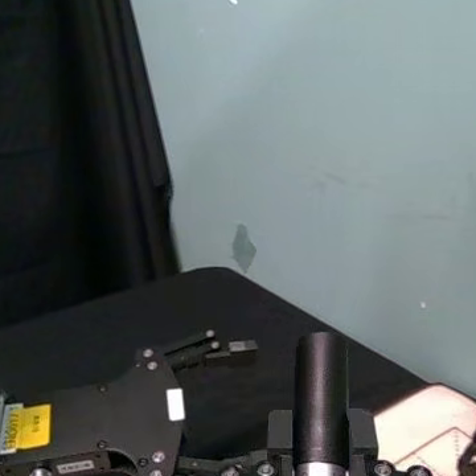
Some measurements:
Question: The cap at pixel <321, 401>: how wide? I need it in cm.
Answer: Roughly 1.6 cm.

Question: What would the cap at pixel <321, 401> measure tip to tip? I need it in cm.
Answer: Best guess, 4.0 cm.

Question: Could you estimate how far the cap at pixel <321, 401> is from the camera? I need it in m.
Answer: Around 0.161 m.

